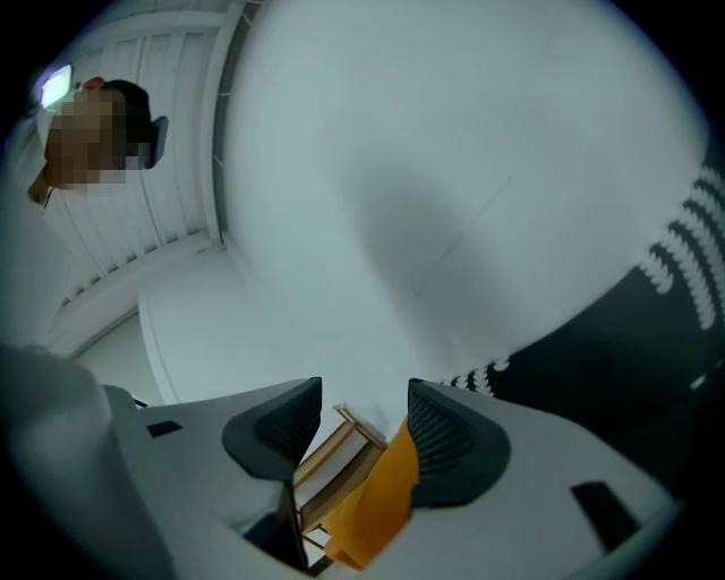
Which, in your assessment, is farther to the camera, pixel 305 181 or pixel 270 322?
pixel 270 322

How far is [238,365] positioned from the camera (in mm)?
1054

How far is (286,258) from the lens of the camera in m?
0.756

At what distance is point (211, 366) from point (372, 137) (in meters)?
1.576

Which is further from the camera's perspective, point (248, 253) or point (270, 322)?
point (270, 322)

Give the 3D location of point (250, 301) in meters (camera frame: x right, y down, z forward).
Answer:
(-0.973, 0.055, 1.343)

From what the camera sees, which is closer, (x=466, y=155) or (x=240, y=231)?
(x=466, y=155)

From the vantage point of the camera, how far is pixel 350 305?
622 millimetres

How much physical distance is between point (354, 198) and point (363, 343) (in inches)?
20.55

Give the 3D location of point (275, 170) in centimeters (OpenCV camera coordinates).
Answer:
(-34.7, -50.4, 55.5)

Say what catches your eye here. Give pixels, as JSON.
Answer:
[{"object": "orange pillow", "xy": [373, 517]}, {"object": "wooden rack", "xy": [333, 459]}, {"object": "striped cover", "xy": [634, 339]}]

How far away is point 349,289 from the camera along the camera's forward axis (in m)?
0.587

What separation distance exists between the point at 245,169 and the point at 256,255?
0.499 m

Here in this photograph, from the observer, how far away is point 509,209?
0.239m

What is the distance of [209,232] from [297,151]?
5.298ft

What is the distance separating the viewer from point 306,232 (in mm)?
596

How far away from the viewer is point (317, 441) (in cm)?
88.3

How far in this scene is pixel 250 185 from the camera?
0.703m
